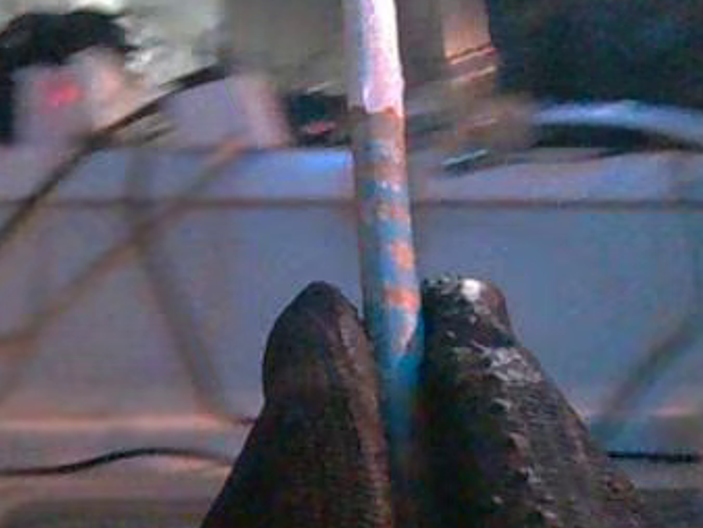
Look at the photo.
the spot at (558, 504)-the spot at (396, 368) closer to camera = spot at (558, 504)
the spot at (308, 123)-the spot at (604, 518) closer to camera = spot at (604, 518)
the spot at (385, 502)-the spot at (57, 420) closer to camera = spot at (385, 502)
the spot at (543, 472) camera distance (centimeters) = 6.6
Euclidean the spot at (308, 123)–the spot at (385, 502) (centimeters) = 54.6
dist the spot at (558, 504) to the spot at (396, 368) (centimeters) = 2.9
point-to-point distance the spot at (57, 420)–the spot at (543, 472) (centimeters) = 58.8
